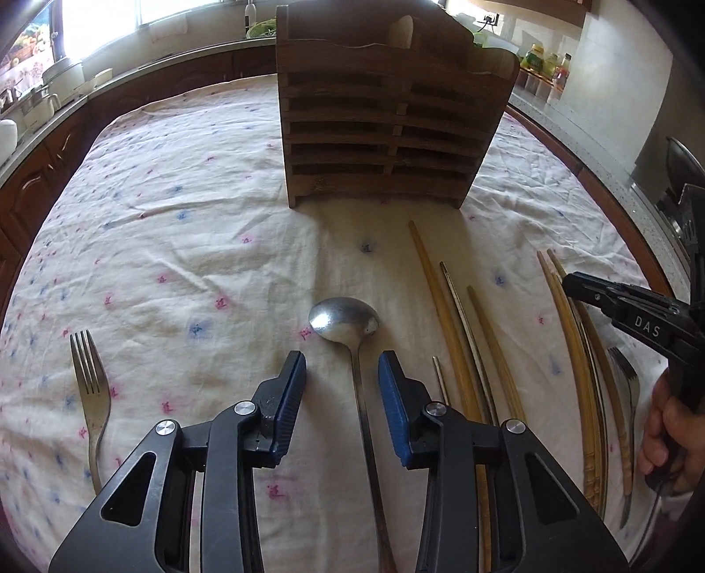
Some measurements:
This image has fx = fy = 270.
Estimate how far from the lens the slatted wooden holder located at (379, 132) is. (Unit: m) 0.145 metres
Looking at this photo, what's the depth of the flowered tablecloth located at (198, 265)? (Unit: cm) 15.2 centimetres
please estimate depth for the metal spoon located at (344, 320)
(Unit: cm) 13.5 centimetres
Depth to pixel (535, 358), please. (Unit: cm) 13.4 centimetres
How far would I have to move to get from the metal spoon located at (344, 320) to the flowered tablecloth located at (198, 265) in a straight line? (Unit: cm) 9.5 centimetres
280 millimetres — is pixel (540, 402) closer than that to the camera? yes
